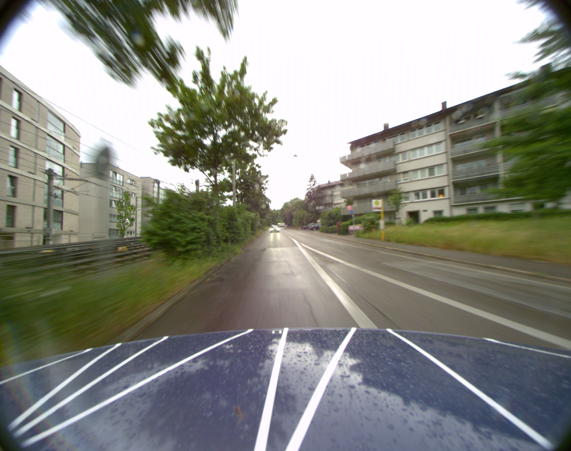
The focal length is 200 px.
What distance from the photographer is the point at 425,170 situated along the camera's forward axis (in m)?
26.2

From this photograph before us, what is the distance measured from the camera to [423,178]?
25898 mm

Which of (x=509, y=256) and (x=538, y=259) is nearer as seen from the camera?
(x=538, y=259)

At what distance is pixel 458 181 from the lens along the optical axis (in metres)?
24.5

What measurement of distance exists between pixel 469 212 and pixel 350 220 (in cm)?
1228

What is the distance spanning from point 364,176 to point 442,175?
964cm

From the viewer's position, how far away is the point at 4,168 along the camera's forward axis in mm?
18287

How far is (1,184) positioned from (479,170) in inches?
1864

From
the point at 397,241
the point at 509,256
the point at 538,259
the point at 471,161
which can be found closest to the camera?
the point at 538,259

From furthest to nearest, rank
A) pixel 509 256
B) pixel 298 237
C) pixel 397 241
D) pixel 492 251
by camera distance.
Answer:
pixel 298 237 > pixel 397 241 > pixel 492 251 > pixel 509 256

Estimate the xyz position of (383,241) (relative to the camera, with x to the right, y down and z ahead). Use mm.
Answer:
(6314, 912, 13074)

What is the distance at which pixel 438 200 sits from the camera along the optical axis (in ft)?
81.5

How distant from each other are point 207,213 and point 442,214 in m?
26.1

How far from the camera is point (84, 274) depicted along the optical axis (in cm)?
337

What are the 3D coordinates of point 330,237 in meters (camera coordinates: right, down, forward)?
(3.82, 0.86, 17.50)

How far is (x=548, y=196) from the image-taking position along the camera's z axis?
7.77 meters

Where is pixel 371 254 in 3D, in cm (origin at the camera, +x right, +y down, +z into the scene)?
(364, 114, 864)

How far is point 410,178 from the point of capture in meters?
26.8

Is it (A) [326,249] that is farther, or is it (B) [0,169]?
(B) [0,169]

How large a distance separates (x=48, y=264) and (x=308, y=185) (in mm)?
68142

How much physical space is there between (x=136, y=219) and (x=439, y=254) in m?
52.5

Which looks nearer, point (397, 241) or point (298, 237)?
point (397, 241)

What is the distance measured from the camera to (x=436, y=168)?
83.3 feet
